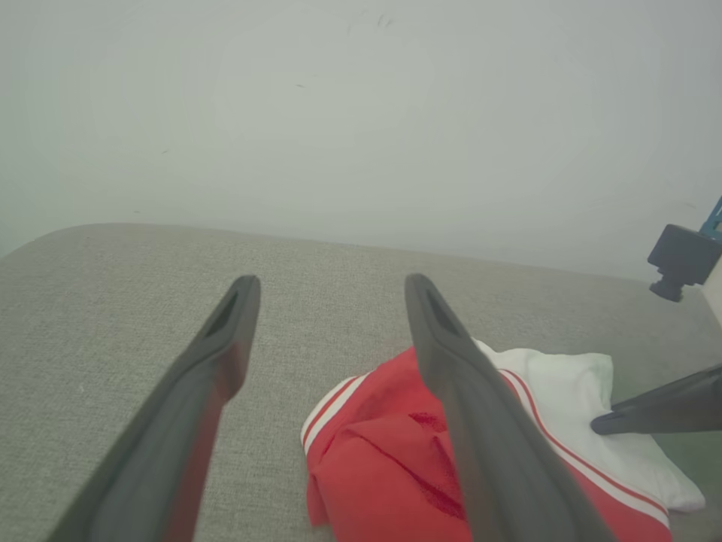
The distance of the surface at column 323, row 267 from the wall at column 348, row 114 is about 0.26 meters.
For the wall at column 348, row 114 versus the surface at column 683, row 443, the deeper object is the wall at column 348, row 114.
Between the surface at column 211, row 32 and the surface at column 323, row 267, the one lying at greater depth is the surface at column 211, row 32.
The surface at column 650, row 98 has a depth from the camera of 0.52 meters.
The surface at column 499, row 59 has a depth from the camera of 0.49 meters.
